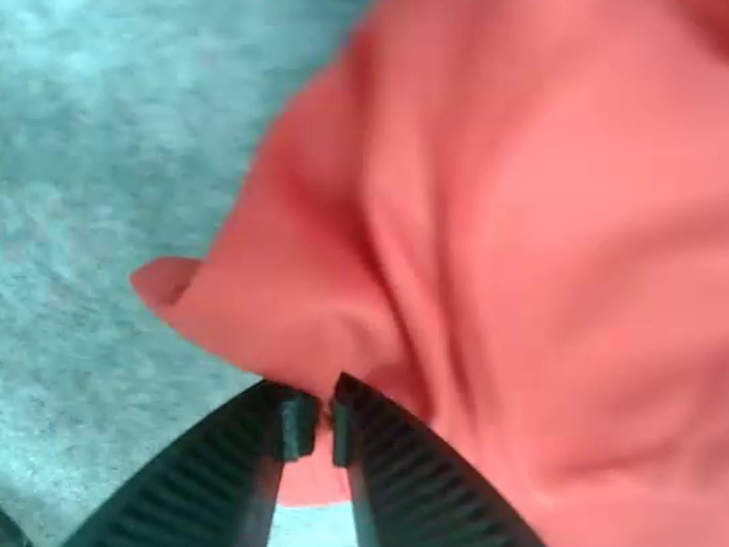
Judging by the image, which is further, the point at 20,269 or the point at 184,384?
the point at 184,384

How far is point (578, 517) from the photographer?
0.183 metres

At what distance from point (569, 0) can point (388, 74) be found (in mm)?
32

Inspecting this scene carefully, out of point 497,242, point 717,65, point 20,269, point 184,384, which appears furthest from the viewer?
point 184,384

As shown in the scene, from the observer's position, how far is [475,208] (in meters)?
0.125

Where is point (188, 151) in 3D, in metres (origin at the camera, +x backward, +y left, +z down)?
(-0.131, 0.038, -0.026)

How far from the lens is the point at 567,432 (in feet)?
0.532

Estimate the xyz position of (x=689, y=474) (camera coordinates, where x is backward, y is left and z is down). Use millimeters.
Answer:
(-168, -90, 56)

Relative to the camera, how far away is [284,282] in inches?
5.44

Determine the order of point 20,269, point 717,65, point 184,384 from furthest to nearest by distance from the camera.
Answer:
point 184,384 > point 20,269 > point 717,65

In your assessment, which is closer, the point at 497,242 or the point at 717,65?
the point at 717,65

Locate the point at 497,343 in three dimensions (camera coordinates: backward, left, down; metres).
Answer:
(-0.145, -0.032, 0.017)

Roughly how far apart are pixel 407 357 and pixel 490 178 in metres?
0.052

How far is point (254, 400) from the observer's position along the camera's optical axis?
0.389 ft

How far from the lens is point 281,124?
12.4cm

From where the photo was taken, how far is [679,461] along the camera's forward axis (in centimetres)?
16.5

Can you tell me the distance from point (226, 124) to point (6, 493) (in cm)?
17.1

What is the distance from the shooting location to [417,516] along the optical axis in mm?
89

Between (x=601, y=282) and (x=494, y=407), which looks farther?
(x=494, y=407)

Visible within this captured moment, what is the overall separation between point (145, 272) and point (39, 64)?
5.1 cm

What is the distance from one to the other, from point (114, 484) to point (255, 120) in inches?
5.69

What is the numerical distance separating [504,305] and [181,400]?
0.324 ft

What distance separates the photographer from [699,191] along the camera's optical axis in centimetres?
12.0
